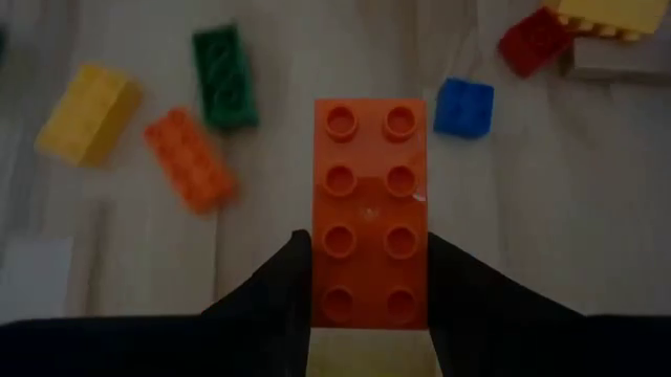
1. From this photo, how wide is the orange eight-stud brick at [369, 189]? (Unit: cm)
3.0
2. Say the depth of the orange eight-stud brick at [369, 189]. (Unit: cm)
9.0
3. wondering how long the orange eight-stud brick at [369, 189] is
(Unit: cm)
6.1
